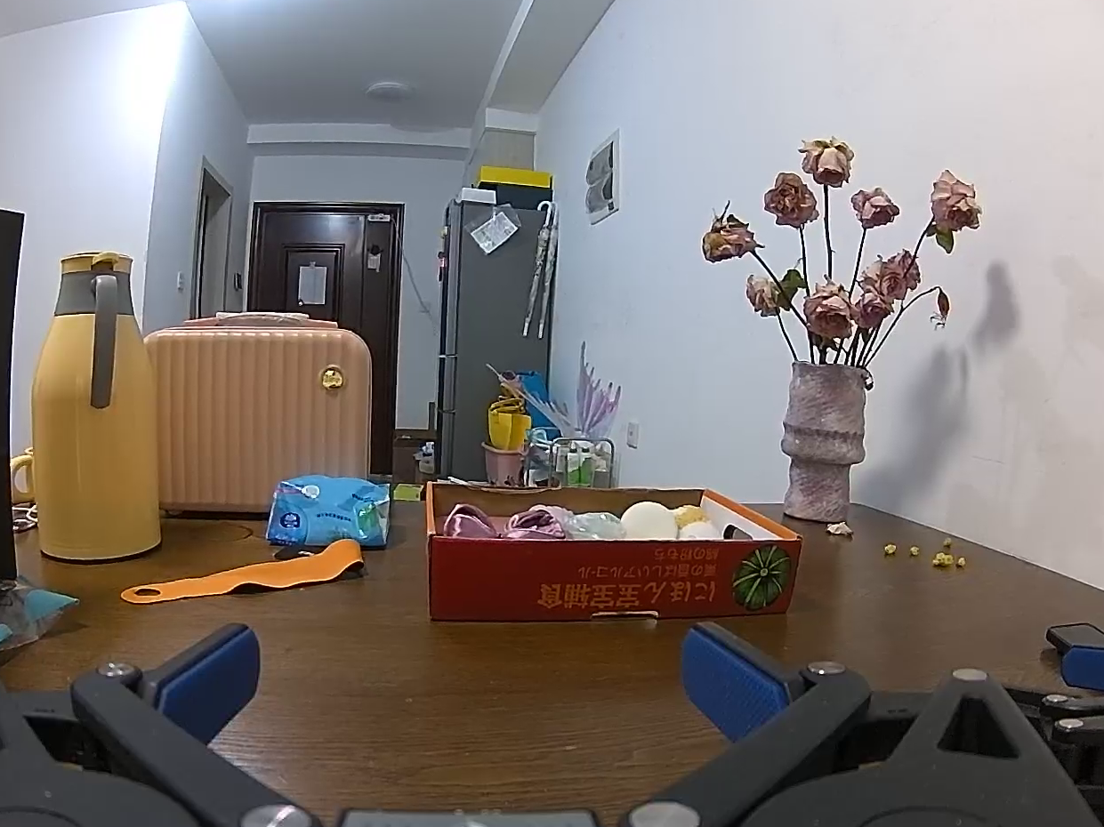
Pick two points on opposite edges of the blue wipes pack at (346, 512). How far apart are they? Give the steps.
Physical size ≈ 13.2 cm
Opposite edges: (269, 512), (389, 512)
Size in pixels = 389 - 269 = 120 px
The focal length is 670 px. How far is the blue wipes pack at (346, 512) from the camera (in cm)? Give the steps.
Depth = focal length * physical size / size in pixels = 670 * 13.2 / 120 = 73.7 cm
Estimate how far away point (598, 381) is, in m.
2.69
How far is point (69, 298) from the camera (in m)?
0.56
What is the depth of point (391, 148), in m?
4.68
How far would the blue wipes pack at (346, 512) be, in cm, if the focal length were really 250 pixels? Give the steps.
Depth = focal length * physical size / size in pixels = 250 * 13.2 / 120 = 27.5 cm
